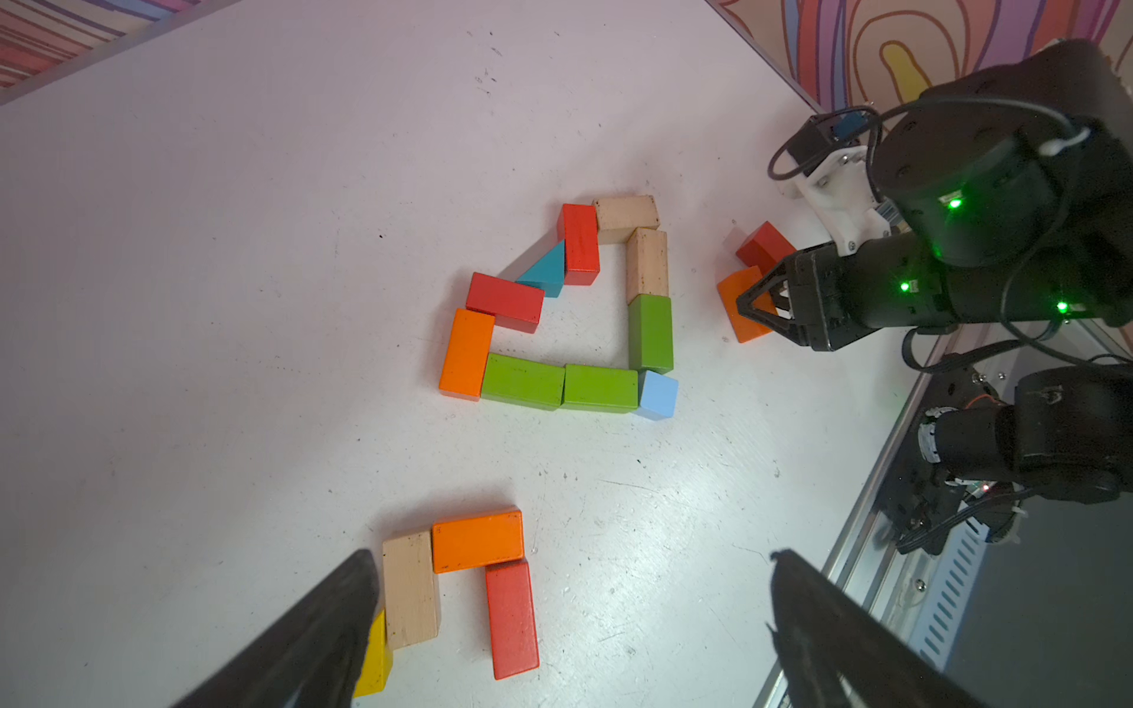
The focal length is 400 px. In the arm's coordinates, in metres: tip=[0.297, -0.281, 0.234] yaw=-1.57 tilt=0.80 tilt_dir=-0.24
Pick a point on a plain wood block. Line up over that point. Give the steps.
Plain wood block: pixel (623, 212)
Going straight down, the gripper lands at: (504, 513)
Error right in the picture ≈ 0.095 m
Error up in the picture ≈ 0.234 m
Picture right, in the arm's axes = (cos(yaw), sin(yaw)) = (cos(-1.57), sin(-1.57)) = (0.001, -1.000)
Picture up, in the arm's axes = (-sin(yaw), cos(yaw)) = (1.000, 0.001)
Move = error right · picture right + error up · picture up = 0.095 · (0.001, -1.000) + 0.234 · (1.000, 0.001) = (0.234, -0.095) m
Goal = tip + move = (0.297, -0.281) + (0.234, -0.095) = (0.531, -0.376) m
Length of the move = √(0.234² + (-0.095)²) = 0.253 m
Lined up before moving (within 0.02 m)? 0.253 ≥ 0.02, so no
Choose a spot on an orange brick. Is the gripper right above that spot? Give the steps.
Orange brick: pixel (470, 340)
Going straight down, the gripper lands at: (504, 513)
Error right in the picture ≈ -0.031 m
Error up in the picture ≈ 0.114 m
Picture right, in the arm's axes = (cos(yaw), sin(yaw)) = (cos(-1.57), sin(-1.57)) = (0.001, -1.000)
Picture up, in the arm's axes = (-sin(yaw), cos(yaw)) = (1.000, 0.001)
Move = error right · picture right + error up · picture up = -0.031 · (0.001, -1.000) + 0.114 · (1.000, 0.001) = (0.114, 0.031) m
Goal = tip + move = (0.297, -0.281) + (0.114, 0.031) = (0.411, -0.250) m
Length of the move = √(0.114² + 0.031²) = 0.118 m
Lined up (within 0.02 m)? 0.118 ≥ 0.02, so no
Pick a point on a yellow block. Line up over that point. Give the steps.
Yellow block: pixel (379, 657)
Going straight down, the gripper lands at: (504, 513)
Error right in the picture ≈ -0.072 m
Error up in the picture ≈ -0.075 m
Picture right, in the arm's axes = (cos(yaw), sin(yaw)) = (cos(-1.57), sin(-1.57)) = (0.001, -1.000)
Picture up, in the arm's axes = (-sin(yaw), cos(yaw)) = (1.000, 0.001)
Move = error right · picture right + error up · picture up = -0.072 · (0.001, -1.000) + (-0.075) · (1.000, 0.001) = (-0.075, 0.072) m
Goal = tip + move = (0.297, -0.281) + (-0.075, 0.072) = (0.222, -0.209) m
Length of the move = √((-0.075)² + 0.072²) = 0.104 m
Lined up before moving (within 0.02 m)? 0.104 ≥ 0.02, so no
